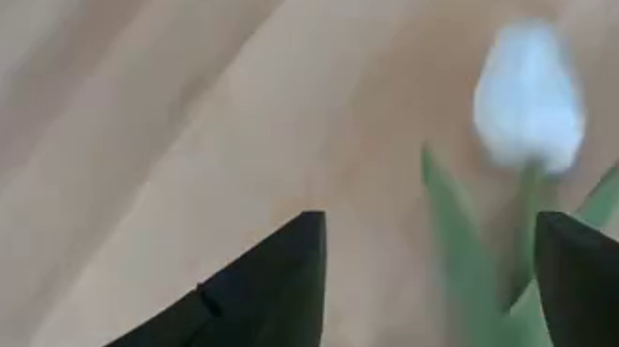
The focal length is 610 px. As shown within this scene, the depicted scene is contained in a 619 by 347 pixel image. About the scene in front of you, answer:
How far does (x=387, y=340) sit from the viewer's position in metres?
0.19

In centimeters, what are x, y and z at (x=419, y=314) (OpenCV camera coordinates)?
(3.5, 4.4, 18.9)

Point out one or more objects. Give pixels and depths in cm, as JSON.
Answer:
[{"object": "stem", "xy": [488, 342], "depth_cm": 18.1}]

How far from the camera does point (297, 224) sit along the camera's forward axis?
102 mm

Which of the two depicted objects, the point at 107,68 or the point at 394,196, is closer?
the point at 394,196

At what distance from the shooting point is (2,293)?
0.716 feet

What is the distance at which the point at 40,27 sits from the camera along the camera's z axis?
0.24 m

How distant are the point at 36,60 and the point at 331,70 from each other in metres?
0.11

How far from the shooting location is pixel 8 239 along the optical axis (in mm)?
223

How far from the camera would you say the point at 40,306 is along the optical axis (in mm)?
214

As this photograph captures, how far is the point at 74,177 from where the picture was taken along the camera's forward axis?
8.81 inches

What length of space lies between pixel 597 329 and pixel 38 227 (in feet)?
0.64

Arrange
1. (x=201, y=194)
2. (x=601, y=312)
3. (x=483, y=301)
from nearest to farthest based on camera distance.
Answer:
1. (x=601, y=312)
2. (x=483, y=301)
3. (x=201, y=194)

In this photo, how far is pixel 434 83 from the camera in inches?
8.11

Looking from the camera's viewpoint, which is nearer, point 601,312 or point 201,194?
point 601,312

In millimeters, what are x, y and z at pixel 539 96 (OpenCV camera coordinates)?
(75, -25, 190)

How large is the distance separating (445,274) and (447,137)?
45 millimetres

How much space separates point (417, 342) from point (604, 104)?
3.92 inches
